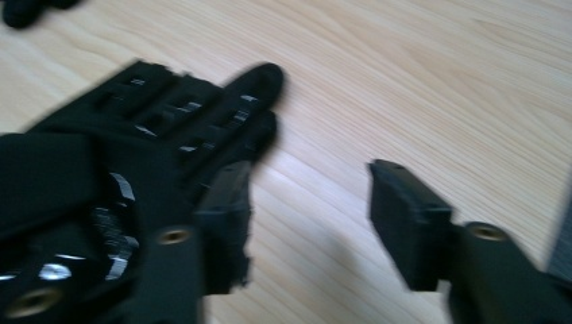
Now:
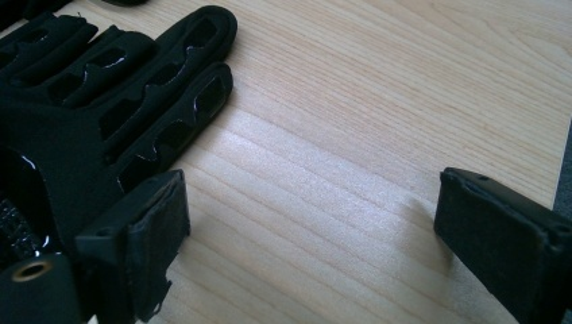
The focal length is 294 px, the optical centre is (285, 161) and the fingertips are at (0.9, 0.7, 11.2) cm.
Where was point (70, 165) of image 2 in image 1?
[154, 187]
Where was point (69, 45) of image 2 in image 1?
[158, 89]
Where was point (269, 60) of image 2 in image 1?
[311, 110]
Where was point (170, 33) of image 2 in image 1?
[233, 84]
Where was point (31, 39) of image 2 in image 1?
[130, 83]
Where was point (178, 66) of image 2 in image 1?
[236, 112]
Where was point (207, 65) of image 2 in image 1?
[259, 112]
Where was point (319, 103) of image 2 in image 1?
[349, 152]
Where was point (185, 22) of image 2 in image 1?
[245, 75]
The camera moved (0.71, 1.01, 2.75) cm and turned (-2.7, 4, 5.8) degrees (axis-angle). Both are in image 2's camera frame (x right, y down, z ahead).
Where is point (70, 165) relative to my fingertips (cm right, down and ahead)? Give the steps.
In image 1: (154, 187)
Lens distortion: small
Without the rotation = (154, 187) rotated by (2.7, -4, -5.8) degrees = (132, 188)
Parallax in x = 132 - 70 = 62 px
Pixels from centre = 132 - 285 = -153 px
Depth = (focal length × move right - pixels from centre × move ahead) / parallax = (294 × 0.71 - (-153) × 2.75) / 62 = (208.74 - (-420.75)) / 62 = 629.49 / 62 = 10.2 cm
Right of the camera = (x - centre x) × depth / focal length = (70 - 285) × 10.2 / 294 = -7.5 cm
Down from the camera = (y - centre y) × depth / focal length = (165 - 161) × 10.2 / 294 = 0.1 cm
Offset = (right, down, depth) - fingertips = (-7.5, 0.1, 10.2) - (0.9, 0.7, 11.2) = (-8.4, -0.6, -1.0) cm
Between the fingers? no
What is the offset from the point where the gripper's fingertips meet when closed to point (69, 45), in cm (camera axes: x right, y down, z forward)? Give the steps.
In image 1: (158, 89)
Lens distortion: small
Without the rotation = (158, 89) rotated by (2.7, -4, -5.8) degrees = (123, 86)
Parallax in x = 123 - 69 = 54 px
Pixels from centre = 123 - 285 = -162 px
Depth = (focal length × move right - pixels from centre × move ahead) / parallax = (294 × 0.71 - (-162) × 2.75) / 54 = (208.74 - (-445.5)) / 54 = 654.24 / 54 = 12.1 cm
Right of the camera = (x - centre x) × depth / focal length = (69 - 285) × 12.1 / 294 = -8.9 cm
Down from the camera = (y - centre y) × depth / focal length = (45 - 161) × 12.1 / 294 = -4.8 cm
Offset = (right, down, depth) - fingertips = (-8.9, -4.8, 12.1) - (0.9, 0.7, 11.2) = (-9.8, -5.5, 0.9) cm
Between the fingers? no
